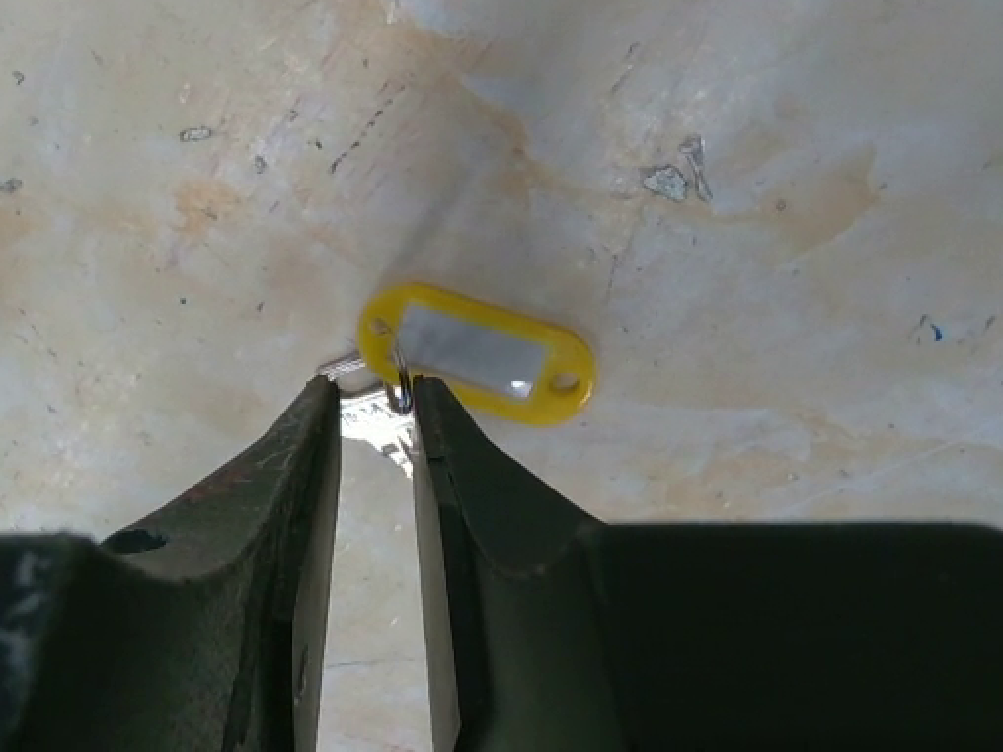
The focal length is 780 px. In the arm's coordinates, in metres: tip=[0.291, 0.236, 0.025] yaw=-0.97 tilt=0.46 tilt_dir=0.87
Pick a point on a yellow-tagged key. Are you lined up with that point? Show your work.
Yellow-tagged key: at (510, 366)
Where the gripper would land: (387, 358)
Error right in the image ≈ 0.025 m
Error up in the image ≈ 0.000 m
Image right, in the arm's axes = (cos(yaw), sin(yaw)) = (cos(-0.97), sin(-0.97)) = (0.565, -0.825)
Image up, in the arm's axes = (-sin(yaw), cos(yaw)) = (0.825, 0.565)
Move = error right × image right + error up × image up = 0.025 × (0.565, -0.825) + 0.000 × (0.825, 0.565) = (0.014, -0.021) m
Target = tip + move = (0.291, 0.236) + (0.014, -0.021) = (0.305, 0.215) m
Length of the move = √(0.014² + (-0.021)²) = 0.025 m
Lined up (within 0.02 m)? 0.025 ≥ 0.02, so no
